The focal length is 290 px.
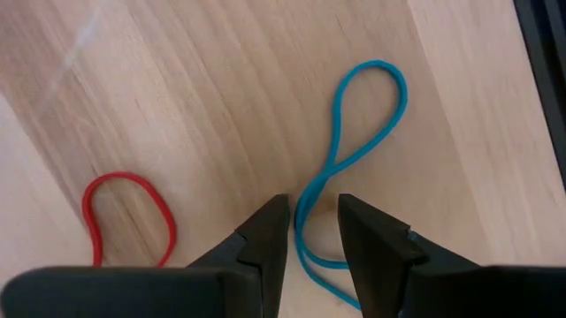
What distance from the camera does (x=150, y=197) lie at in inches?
3.87

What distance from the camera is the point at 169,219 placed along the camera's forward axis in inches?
3.92

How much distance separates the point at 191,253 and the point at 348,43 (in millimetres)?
95

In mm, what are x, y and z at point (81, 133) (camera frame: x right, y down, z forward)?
(-66, -9, 93)

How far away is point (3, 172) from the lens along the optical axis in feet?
0.296

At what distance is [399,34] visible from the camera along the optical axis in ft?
0.350

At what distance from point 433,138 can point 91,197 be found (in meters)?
0.127

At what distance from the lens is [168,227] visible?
10.0 centimetres

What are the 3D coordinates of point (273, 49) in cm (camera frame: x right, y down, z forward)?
(-0.4, -3.9, 10.0)

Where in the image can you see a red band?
(128, 216)

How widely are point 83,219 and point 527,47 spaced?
18.1 centimetres

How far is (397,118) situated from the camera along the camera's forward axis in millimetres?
108

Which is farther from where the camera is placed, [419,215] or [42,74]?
[419,215]

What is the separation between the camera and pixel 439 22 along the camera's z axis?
109 mm

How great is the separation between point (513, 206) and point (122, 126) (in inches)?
6.29

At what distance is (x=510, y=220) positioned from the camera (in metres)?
0.125

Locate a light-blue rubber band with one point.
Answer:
[359, 115]

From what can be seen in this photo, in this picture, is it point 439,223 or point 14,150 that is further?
point 439,223
